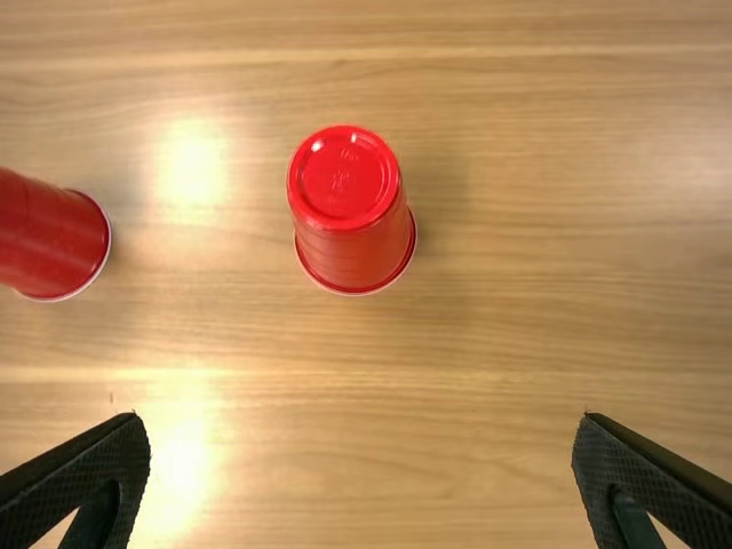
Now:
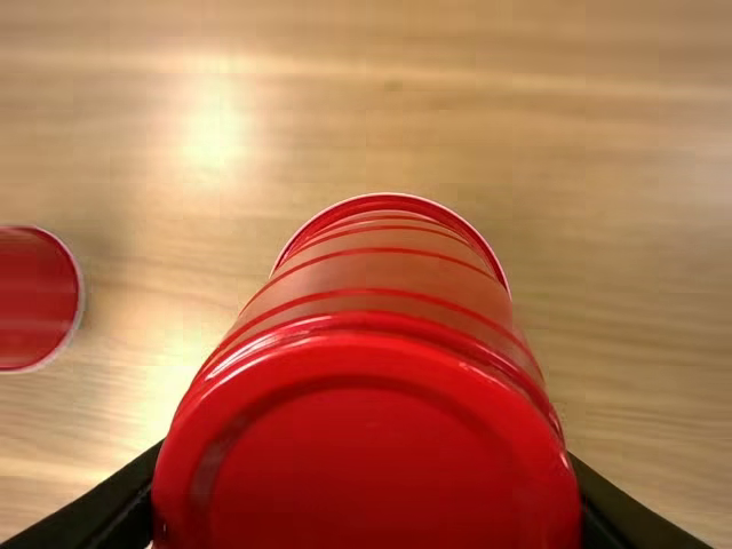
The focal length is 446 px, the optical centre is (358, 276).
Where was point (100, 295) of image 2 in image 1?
[124, 234]
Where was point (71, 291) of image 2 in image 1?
[102, 231]
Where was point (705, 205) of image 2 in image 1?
[572, 125]
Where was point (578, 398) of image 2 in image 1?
[497, 270]
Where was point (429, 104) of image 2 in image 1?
[366, 73]
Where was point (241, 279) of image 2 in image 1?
[235, 211]
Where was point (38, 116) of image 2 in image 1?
[67, 107]
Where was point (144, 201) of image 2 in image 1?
[155, 161]
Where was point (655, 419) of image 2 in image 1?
[555, 279]
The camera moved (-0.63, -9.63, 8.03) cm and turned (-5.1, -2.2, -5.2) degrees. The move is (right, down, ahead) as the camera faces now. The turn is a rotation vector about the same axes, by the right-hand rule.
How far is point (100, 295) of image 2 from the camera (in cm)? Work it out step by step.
In image 1: (124, 234)
Lens distortion: small
Without the rotation = (124, 234) rotated by (5.1, 2.2, 5.2) degrees = (149, 174)
Parallax in y = 174 - 295 = -121 px
Pixels from centre = 174 - 276 = -102 px
Depth = (focal length · move down - pixels from centre · move ahead) / parallax = (446 · (-9.63) - (-102) · 8.03) / (-121) = (-4294.98 - (-819.06)) / (-121) = -3475.92 / (-121) = 28.7 cm
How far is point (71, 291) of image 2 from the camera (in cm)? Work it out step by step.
In image 1: (102, 231)
Lens distortion: small
Without the rotation = (102, 231) rotated by (5.1, 2.2, 5.2) degrees = (127, 170)
Parallax in y = 170 - 291 = -121 px
Pixels from centre = 170 - 276 = -106 px
Depth = (focal length · move down - pixels from centre · move ahead) / parallax = (446 · (-9.63) - (-106) · 8.03) / (-121) = (-4294.98 - (-851.18)) / (-121) = -3443.8 / (-121) = 28.5 cm
